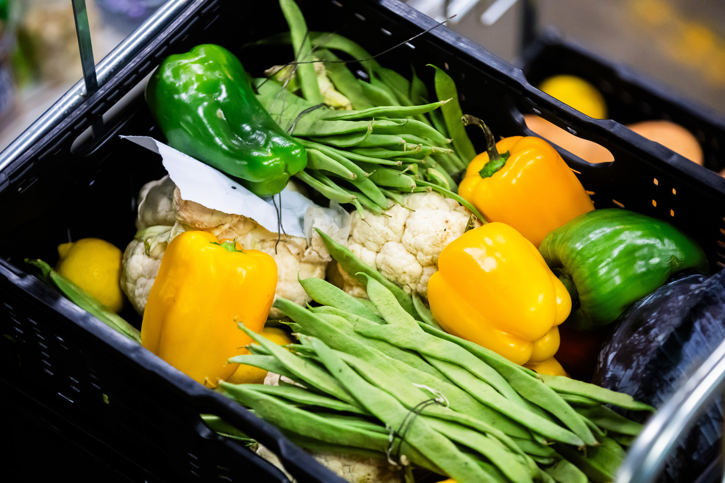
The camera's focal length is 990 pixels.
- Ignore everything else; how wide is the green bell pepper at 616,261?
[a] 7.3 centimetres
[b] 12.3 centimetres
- a
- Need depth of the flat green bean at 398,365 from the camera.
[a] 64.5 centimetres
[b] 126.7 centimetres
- a
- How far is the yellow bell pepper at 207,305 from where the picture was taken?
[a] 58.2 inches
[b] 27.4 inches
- b
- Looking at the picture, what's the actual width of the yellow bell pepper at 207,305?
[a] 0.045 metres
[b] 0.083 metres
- b
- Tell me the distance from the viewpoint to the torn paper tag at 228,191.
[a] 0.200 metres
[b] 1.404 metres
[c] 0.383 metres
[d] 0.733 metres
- d
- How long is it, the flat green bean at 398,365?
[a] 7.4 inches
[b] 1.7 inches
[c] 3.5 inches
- a
